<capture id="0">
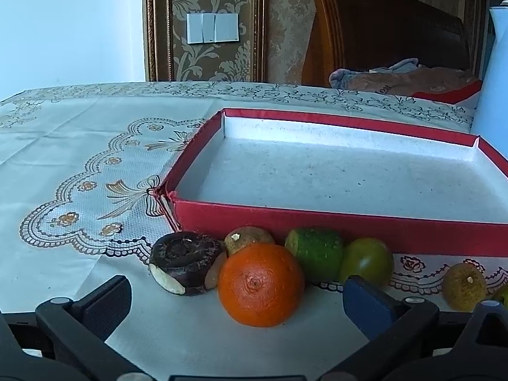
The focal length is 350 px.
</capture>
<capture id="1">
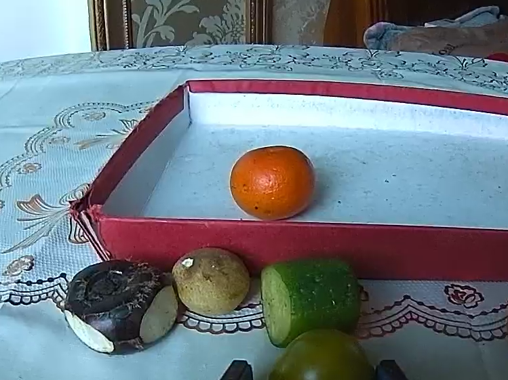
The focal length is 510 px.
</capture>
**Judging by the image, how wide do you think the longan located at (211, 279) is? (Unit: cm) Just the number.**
3.2

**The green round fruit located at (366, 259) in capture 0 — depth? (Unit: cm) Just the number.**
18.2

